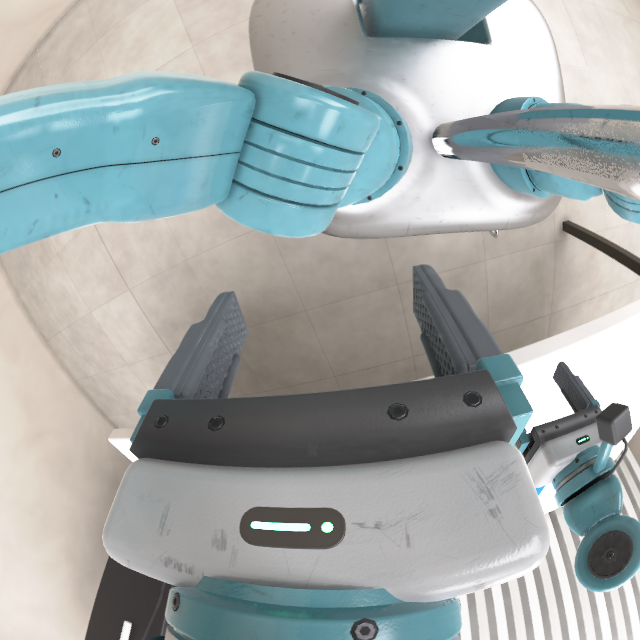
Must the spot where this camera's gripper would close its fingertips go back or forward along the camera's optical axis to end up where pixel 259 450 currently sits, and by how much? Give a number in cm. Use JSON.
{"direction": "back", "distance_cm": 9.7}

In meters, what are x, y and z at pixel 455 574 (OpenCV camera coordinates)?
(0.021, 0.040, 0.029)

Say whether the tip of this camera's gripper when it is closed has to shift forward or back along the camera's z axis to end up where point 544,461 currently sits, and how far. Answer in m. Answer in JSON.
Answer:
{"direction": "forward", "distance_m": 0.028}

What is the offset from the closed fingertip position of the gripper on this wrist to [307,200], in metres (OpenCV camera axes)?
(-0.011, -0.069, 0.028)

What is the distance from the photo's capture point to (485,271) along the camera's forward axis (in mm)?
1075

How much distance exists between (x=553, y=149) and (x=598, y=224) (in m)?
1.487

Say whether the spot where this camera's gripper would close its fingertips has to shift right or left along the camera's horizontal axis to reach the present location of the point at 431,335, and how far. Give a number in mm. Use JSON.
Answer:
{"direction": "right", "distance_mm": 46}

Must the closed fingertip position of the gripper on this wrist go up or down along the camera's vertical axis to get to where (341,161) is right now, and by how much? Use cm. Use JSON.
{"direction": "up", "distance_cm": 9.2}

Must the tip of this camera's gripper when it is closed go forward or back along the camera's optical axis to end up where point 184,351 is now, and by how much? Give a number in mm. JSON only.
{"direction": "back", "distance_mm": 44}

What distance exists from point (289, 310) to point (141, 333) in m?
0.849

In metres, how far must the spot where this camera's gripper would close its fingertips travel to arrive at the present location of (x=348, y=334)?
1.135

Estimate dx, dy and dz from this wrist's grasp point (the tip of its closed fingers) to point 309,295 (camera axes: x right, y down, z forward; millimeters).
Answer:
(-46, -91, 1030)

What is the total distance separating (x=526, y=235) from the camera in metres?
0.968

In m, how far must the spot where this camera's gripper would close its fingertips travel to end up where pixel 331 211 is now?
0.090

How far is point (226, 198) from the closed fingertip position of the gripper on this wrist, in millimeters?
105

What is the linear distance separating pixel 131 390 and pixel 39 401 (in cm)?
80.0

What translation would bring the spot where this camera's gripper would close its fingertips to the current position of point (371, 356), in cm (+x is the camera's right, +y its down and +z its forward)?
(24.2, 18.4, 118.8)

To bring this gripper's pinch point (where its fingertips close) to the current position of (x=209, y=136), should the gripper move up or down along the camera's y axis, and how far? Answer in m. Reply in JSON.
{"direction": "up", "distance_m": 0.087}

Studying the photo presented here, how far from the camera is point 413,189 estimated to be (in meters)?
0.351

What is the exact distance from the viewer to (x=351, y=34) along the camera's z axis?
0.777 feet
